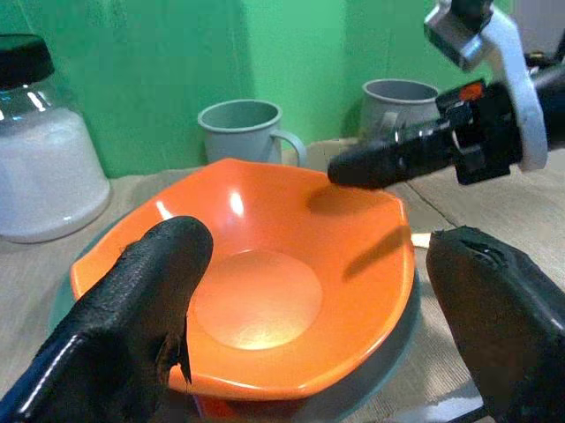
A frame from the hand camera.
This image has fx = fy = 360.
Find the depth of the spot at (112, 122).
~38.7 centimetres
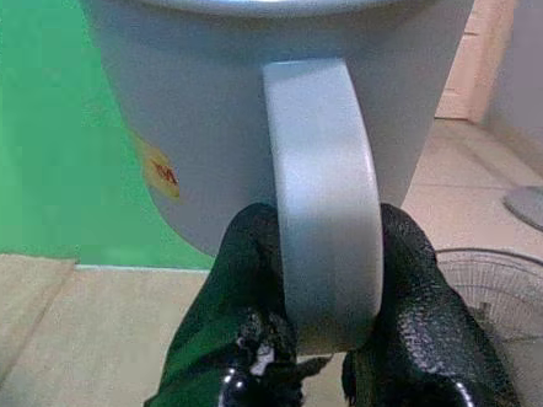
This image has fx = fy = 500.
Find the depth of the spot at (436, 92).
~10.3 centimetres
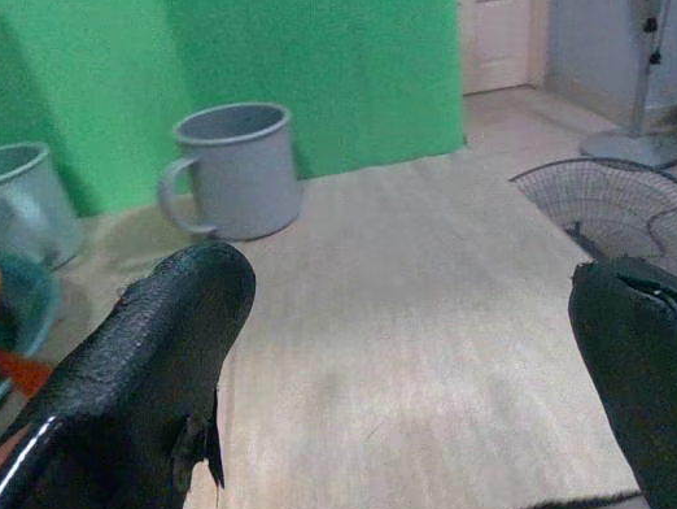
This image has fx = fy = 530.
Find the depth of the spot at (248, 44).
~41.9 centimetres
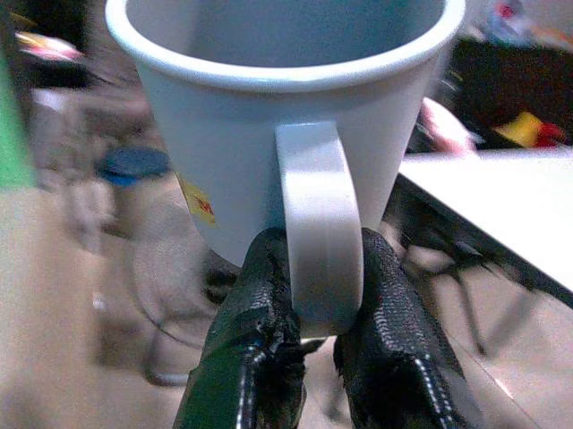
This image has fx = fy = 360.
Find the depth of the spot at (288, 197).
~6.3 centimetres
